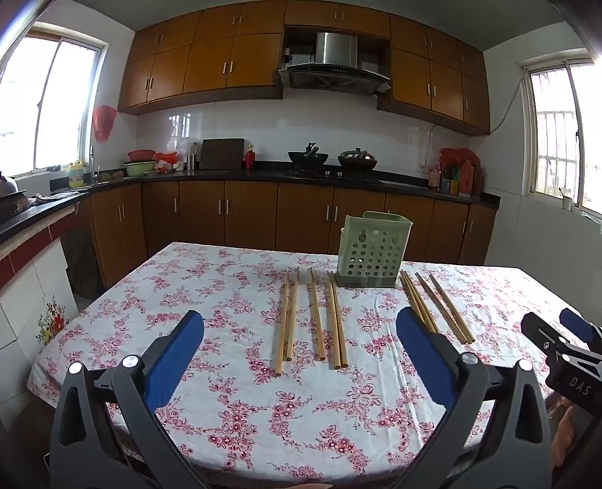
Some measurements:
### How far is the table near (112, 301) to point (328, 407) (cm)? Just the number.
38

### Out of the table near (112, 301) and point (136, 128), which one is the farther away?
point (136, 128)

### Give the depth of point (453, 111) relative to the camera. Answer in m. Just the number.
1.45

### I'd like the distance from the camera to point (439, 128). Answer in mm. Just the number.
1838

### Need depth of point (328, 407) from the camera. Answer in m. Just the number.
0.20

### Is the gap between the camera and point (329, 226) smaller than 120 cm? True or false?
False

